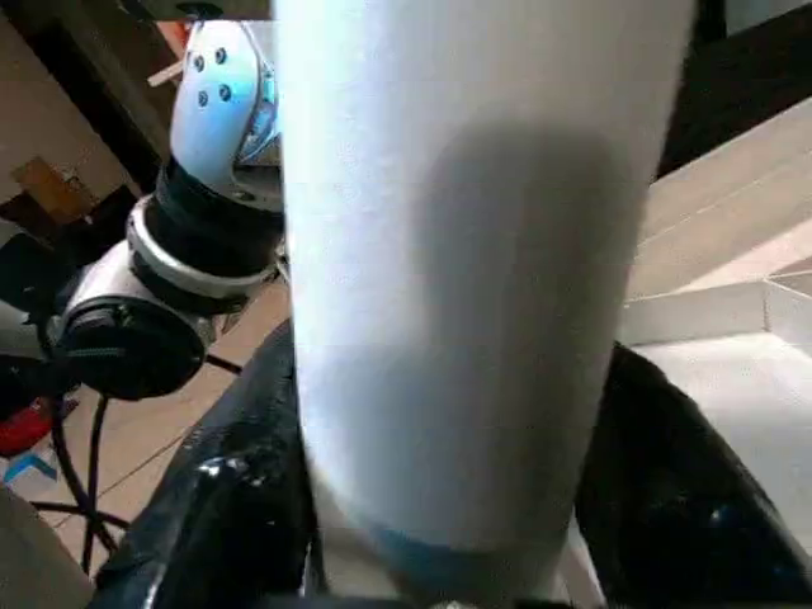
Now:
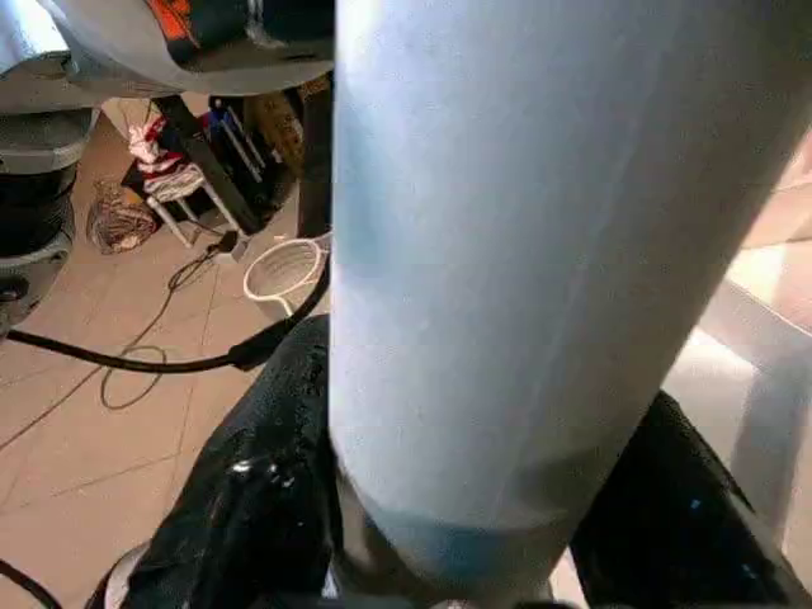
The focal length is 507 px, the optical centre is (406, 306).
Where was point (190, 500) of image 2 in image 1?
on the gripper
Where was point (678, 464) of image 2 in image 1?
on the gripper
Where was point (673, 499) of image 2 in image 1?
on the gripper
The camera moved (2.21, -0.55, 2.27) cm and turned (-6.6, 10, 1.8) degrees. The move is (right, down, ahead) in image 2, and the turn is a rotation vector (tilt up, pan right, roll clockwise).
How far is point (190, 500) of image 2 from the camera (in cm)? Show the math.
Same point in image 1: it moves with the camera, so can't triangulate
Estimated depth: about 6.1 cm
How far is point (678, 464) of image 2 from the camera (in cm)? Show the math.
Same point in image 1: it moves with the camera, so can't triangulate
Estimated depth: about 6.6 cm
